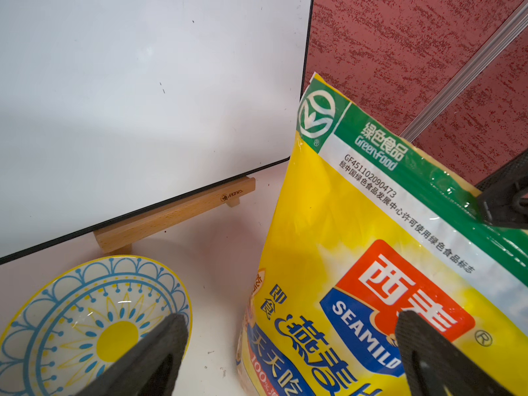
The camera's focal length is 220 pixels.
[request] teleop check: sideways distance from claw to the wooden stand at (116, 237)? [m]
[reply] 0.169 m left
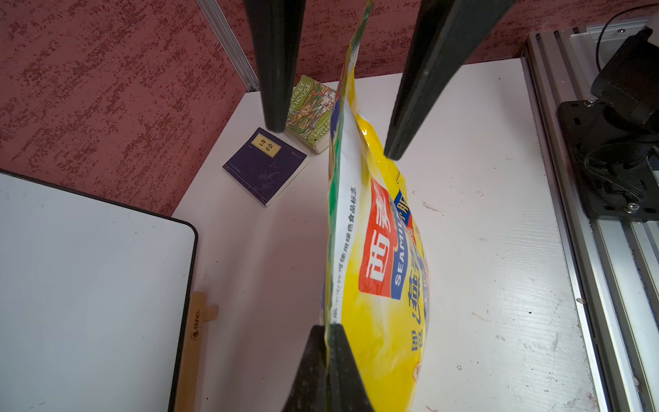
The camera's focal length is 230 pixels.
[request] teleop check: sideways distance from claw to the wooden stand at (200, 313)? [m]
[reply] 0.184 m left
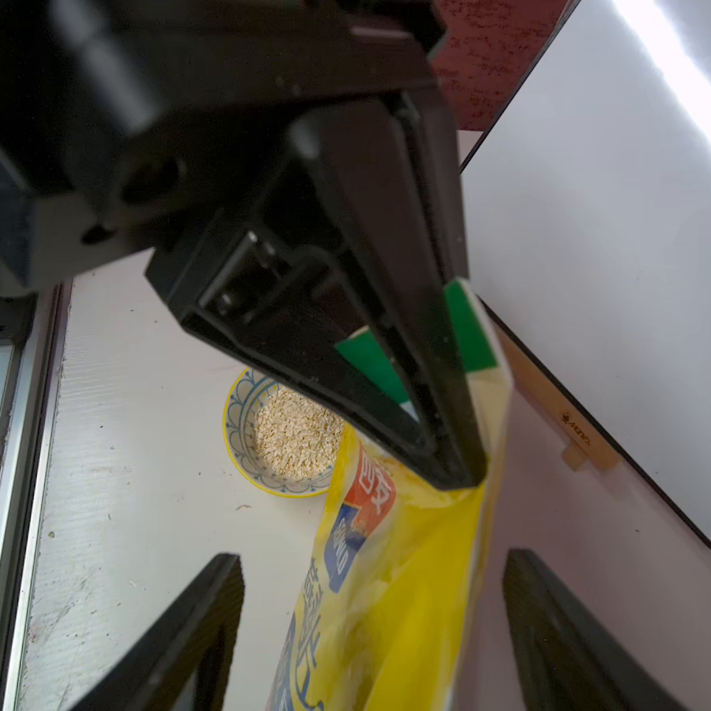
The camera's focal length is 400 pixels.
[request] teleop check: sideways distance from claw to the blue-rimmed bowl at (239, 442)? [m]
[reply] 0.106 m left
